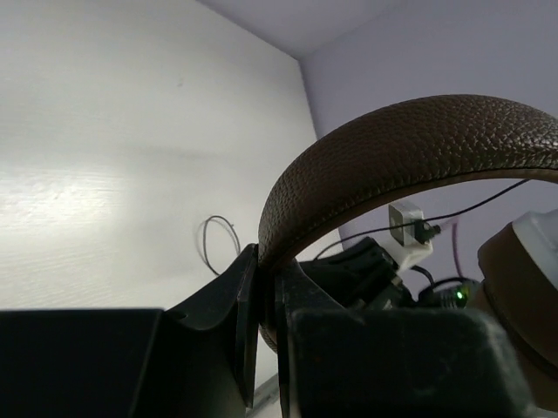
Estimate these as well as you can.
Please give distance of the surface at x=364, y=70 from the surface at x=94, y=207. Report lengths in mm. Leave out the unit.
711
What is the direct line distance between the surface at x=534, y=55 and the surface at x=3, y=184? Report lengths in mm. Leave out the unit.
872
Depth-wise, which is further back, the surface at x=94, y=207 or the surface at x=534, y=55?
surface at x=534, y=55
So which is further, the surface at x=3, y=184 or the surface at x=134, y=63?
surface at x=134, y=63
